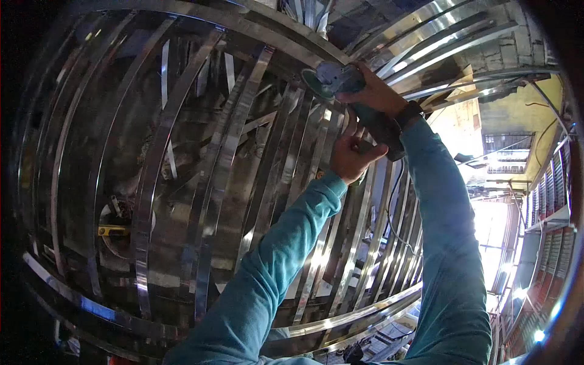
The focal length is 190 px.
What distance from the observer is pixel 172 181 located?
0.95 meters

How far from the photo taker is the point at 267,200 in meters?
0.41

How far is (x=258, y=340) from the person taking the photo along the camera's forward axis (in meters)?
0.18

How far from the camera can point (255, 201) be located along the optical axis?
42.6 centimetres

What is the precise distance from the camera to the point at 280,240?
0.30m

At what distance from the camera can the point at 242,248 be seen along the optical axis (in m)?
0.41

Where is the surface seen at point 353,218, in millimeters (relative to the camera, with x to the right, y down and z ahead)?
(161, 98, 500)

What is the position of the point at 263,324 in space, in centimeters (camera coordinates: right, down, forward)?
(-4.5, 19.5, 20.4)

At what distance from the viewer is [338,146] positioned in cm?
35.2

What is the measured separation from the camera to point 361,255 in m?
0.53

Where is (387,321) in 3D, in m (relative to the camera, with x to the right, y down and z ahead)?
(0.465, 0.694, 0.666)

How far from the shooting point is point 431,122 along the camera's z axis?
1.57 meters

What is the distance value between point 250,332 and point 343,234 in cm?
38.4

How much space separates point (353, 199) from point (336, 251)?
16.0 cm
